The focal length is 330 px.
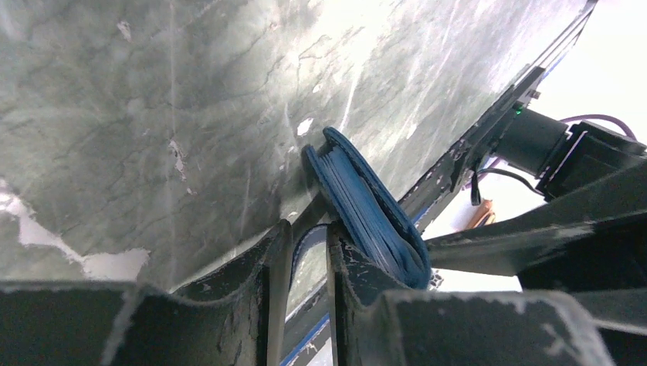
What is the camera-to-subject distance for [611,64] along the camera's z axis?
20.75 inches

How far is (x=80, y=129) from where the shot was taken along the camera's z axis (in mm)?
73

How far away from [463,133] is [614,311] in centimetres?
23.3

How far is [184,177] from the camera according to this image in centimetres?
10.1

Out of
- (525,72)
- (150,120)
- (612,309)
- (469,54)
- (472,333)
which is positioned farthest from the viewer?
(525,72)

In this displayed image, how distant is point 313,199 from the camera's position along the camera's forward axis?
168mm

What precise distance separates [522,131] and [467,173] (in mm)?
71

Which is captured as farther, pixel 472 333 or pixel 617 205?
pixel 617 205

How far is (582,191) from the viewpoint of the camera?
0.429 feet

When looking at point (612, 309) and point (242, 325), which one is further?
point (612, 309)

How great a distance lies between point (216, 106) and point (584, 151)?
359mm

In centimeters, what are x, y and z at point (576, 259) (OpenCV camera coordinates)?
(11.4, 3.5, 14.9)

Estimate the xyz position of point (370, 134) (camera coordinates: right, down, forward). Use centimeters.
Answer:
(2.5, -2.6, 17.7)

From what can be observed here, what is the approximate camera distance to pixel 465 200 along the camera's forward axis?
1.729ft

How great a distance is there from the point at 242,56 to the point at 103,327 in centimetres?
8.0

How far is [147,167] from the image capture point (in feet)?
0.30

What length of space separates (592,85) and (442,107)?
0.51 m

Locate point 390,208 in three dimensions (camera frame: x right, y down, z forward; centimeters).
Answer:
(2.5, 0.9, 12.6)

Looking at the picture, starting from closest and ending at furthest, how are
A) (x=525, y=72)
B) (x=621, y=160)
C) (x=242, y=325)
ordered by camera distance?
1. (x=242, y=325)
2. (x=621, y=160)
3. (x=525, y=72)

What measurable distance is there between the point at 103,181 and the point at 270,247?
0.163 feet

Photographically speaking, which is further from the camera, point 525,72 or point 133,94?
point 525,72

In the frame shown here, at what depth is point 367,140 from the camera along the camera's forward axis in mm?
178

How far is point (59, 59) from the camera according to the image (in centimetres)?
6.4
